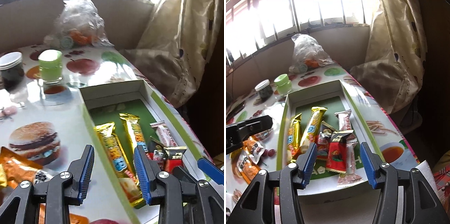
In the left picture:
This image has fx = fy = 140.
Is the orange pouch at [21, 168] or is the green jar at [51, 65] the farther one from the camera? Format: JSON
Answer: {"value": "green jar"}
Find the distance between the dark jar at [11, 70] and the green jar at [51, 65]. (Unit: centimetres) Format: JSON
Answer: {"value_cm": 10.7}
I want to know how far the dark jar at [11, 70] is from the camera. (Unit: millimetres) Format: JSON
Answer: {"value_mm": 240}
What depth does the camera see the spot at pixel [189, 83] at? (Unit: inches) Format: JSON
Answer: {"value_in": 21.6}
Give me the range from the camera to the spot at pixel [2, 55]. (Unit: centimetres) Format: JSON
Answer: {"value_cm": 34.6}
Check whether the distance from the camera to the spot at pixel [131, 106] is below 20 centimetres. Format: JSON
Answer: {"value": false}
